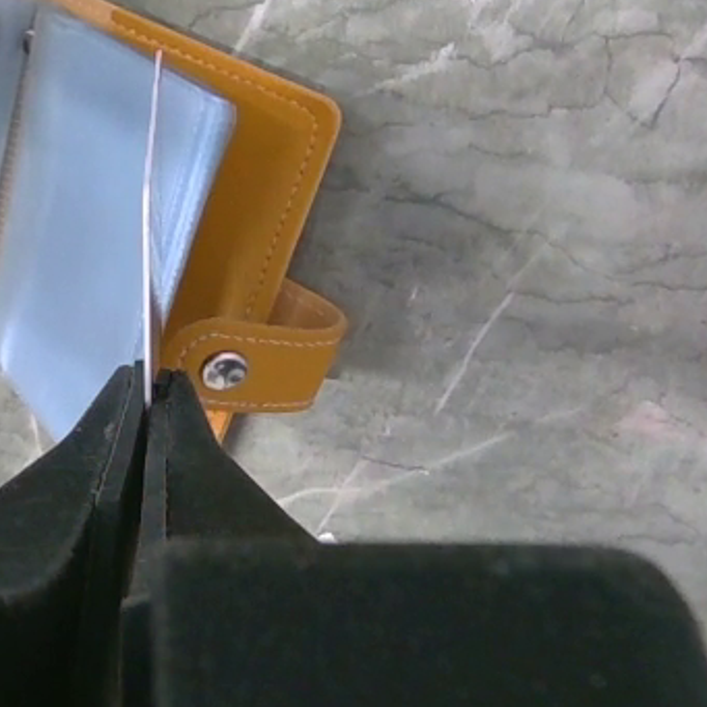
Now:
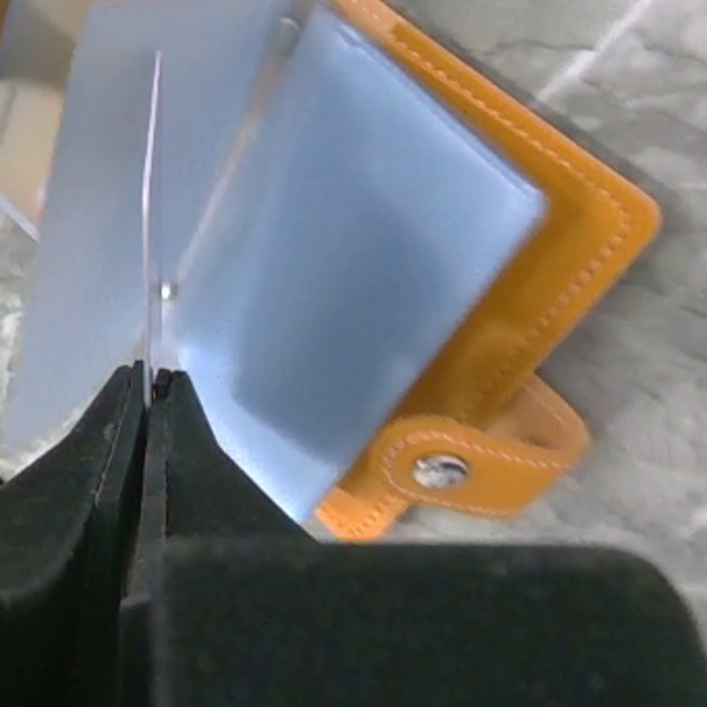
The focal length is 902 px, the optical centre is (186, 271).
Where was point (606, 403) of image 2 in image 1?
[354, 300]
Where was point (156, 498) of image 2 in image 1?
on the gripper
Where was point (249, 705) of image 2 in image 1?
on the gripper
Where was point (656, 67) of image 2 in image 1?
[310, 4]
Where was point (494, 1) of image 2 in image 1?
out of view
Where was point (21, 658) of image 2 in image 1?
on the gripper
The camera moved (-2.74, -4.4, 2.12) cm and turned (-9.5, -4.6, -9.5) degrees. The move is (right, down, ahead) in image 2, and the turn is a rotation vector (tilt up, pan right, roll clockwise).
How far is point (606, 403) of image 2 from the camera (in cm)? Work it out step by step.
Same point in image 1: (354, 300)
Lens distortion: small
With the camera's turn undone = (354, 300) rotated by (9.5, 4.6, 9.5) degrees = (437, 184)
Parallax in y = 184 - 403 = -219 px
Pixels from centre = 184 - 271 = -87 px
Depth = (focal length * move down - pixels from centre * move ahead) / parallax = (902 * (-4.4) - (-87) * 2.12) / (-219) = (-3968.8 - (-184.44)) / (-219) = -3784.36 / (-219) = 17.3 cm
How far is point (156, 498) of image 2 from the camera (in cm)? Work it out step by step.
Same point in image 1: it moves with the camera, so can't triangulate
Depth by eye ≈ 8.8 cm
